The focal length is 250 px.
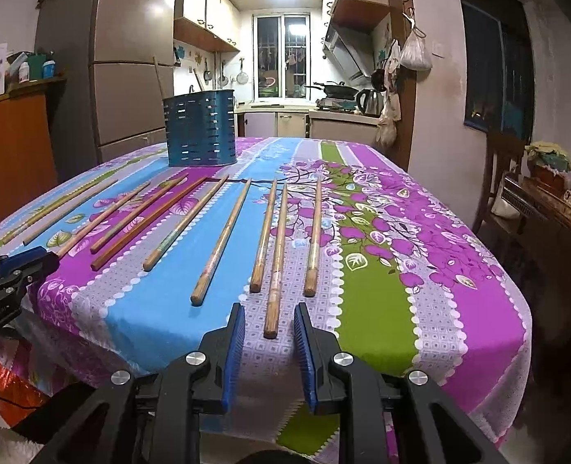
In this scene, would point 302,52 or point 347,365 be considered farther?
point 302,52

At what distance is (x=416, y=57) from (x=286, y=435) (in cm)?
153.7

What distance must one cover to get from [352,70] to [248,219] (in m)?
2.548

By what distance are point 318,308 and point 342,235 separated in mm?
90

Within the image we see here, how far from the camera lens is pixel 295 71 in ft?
10.094

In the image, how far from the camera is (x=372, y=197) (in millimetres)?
299

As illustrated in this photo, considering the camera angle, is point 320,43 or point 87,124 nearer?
point 87,124

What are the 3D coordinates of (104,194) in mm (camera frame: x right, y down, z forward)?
(-290, -65, 330)

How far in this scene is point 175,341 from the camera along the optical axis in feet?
0.385

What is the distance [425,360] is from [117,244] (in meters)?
0.244

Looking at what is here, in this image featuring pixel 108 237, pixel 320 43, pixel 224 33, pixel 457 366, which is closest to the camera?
pixel 457 366

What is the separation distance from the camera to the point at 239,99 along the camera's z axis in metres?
3.150

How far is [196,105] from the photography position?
0.387 meters

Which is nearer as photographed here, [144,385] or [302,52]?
[144,385]

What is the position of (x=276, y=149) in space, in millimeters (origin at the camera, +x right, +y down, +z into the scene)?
(-18, -185, 547)

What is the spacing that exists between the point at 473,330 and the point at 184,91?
2.952 m

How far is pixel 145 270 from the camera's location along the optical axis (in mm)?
163

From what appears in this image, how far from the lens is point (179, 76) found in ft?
7.019

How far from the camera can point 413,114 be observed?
1.173 m

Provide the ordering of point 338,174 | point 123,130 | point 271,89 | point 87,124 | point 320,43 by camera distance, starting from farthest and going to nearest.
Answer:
point 271,89, point 320,43, point 123,130, point 87,124, point 338,174

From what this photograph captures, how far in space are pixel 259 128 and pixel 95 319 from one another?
3114 mm

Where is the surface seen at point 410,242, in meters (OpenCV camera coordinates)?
(0.113, 0.008, 0.209)

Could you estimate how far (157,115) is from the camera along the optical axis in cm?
104.4
